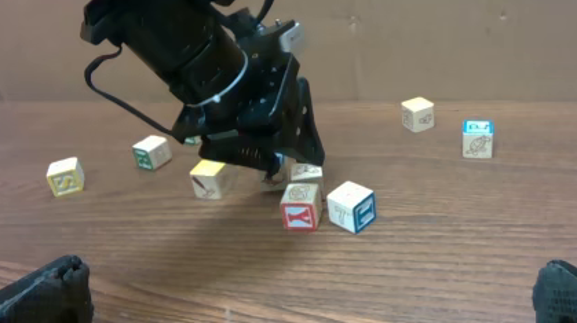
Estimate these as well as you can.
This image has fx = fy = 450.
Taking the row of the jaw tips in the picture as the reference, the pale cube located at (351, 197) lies above it.
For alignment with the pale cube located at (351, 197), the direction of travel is right.
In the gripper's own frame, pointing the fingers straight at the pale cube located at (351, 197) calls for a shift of 0.9 in right and 6.1 in down.
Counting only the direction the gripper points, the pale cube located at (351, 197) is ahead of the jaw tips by 10.0 in.
